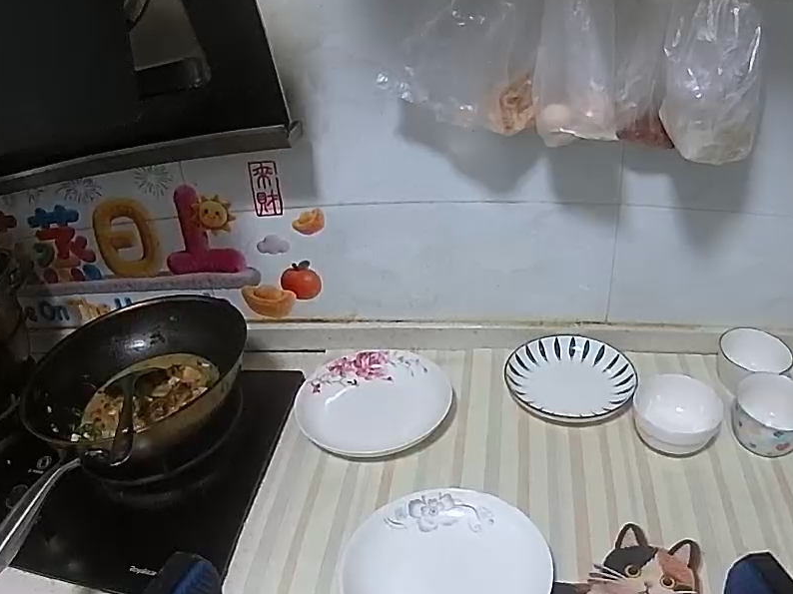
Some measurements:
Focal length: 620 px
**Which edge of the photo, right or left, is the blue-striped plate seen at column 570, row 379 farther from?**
left

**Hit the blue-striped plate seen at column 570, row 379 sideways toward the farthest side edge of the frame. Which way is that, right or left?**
left

